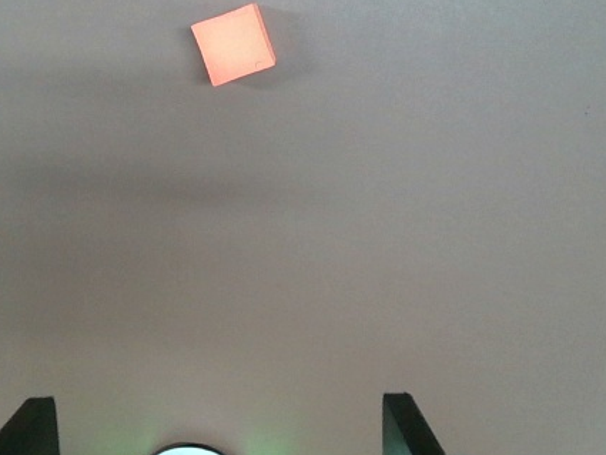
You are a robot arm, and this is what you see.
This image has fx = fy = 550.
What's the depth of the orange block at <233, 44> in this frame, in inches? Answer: Approx. 19.9 in.
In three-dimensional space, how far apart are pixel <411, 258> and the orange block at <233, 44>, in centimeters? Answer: Approx. 31.7 cm.
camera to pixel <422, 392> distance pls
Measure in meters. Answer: Approx. 0.724 m.
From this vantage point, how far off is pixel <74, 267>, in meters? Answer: Approx. 0.650 m.
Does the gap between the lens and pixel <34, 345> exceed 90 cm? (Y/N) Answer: N.
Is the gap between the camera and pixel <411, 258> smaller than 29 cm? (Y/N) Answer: N.
